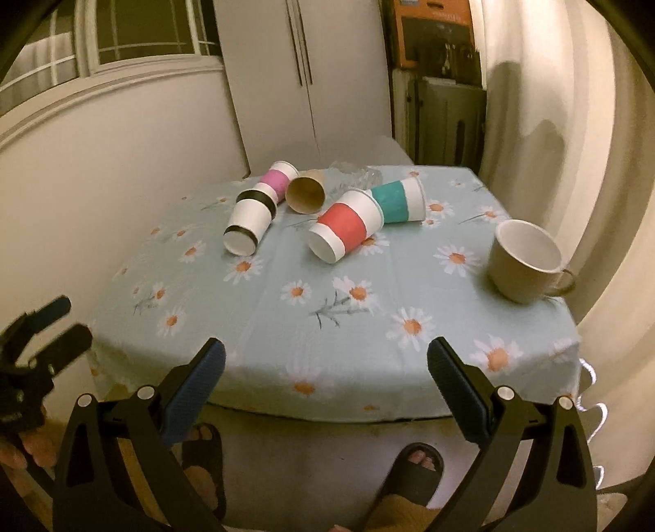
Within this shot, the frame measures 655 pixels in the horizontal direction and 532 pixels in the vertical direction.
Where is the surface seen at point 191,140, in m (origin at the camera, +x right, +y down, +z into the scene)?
(-0.683, -0.674, 1.026)

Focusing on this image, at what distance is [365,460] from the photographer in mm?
460

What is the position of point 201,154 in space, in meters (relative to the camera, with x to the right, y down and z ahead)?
(-0.664, -0.628, 1.129)

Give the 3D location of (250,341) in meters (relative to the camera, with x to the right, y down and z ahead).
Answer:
(-0.082, 0.078, 0.264)

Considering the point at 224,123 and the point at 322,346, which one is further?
the point at 224,123

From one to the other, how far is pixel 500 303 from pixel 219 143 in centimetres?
157.6

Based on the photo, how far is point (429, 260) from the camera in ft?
1.04

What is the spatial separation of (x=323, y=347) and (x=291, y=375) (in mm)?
44

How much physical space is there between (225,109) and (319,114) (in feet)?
2.04

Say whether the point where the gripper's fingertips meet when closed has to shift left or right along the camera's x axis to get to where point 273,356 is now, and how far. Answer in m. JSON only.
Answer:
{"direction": "left", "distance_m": 0.055}

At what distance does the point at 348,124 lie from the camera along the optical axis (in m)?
1.40

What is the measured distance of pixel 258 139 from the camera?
1509 millimetres

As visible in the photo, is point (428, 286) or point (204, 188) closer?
point (428, 286)

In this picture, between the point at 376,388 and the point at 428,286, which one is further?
the point at 428,286

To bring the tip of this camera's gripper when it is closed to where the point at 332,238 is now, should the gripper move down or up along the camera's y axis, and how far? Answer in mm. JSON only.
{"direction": "up", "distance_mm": 77}

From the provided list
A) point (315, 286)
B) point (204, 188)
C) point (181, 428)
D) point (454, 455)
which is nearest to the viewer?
point (181, 428)

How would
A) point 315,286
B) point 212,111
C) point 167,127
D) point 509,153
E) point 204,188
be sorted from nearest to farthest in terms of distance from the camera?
1. point 315,286
2. point 204,188
3. point 509,153
4. point 167,127
5. point 212,111

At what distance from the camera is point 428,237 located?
351 mm

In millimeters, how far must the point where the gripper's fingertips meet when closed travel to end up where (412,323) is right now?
155

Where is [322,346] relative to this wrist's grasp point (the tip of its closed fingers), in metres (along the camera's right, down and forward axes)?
(-0.003, 0.039, 0.121)

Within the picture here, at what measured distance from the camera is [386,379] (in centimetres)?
22.0

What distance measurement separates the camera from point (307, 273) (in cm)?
33.1

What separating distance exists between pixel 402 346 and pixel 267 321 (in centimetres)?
15.2

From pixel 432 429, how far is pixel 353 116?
63.83 inches

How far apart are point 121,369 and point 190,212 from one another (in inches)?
15.39

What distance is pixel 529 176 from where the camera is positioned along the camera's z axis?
2.206 ft

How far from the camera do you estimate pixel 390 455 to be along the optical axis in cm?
46.1
